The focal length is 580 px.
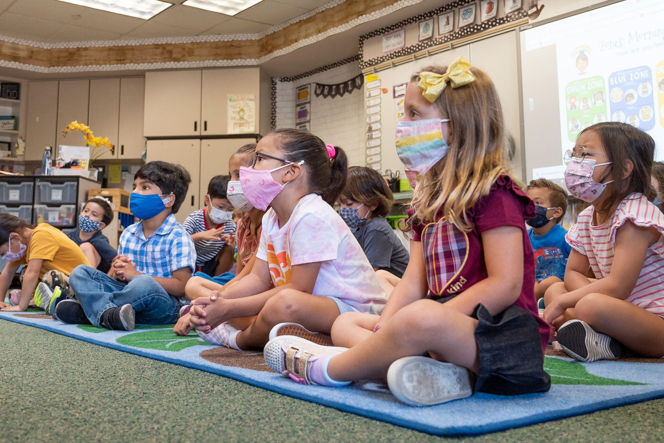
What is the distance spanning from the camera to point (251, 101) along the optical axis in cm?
631

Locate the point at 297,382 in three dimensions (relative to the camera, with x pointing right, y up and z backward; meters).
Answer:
(-0.07, -0.32, -1.17)

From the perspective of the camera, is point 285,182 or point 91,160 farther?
point 91,160

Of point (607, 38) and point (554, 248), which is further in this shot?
point (607, 38)

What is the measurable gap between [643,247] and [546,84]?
2.76 metres

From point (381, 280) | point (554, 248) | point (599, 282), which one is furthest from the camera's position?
point (554, 248)

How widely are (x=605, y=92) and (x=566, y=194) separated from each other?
0.69 metres

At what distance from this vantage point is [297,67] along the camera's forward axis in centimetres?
640

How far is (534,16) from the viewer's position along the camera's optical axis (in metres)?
4.11

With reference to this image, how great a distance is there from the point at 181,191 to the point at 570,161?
1682mm

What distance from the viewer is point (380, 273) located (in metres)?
2.36

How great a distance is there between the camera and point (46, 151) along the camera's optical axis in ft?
18.6

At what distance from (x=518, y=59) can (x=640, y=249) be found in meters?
2.98

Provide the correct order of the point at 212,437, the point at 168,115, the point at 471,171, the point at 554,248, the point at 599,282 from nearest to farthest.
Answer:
1. the point at 212,437
2. the point at 471,171
3. the point at 599,282
4. the point at 554,248
5. the point at 168,115

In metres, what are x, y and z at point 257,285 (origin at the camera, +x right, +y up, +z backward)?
(-0.23, -0.20, -1.79)

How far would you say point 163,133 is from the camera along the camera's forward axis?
6475mm

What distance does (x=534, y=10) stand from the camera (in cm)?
412

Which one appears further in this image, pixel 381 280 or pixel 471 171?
pixel 381 280

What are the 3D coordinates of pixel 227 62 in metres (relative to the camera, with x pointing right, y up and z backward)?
(-1.14, 1.74, -6.33)

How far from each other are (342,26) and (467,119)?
4.36 metres

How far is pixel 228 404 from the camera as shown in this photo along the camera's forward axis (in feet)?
3.33

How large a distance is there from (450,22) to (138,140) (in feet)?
12.6

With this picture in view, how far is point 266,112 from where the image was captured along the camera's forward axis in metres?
6.75
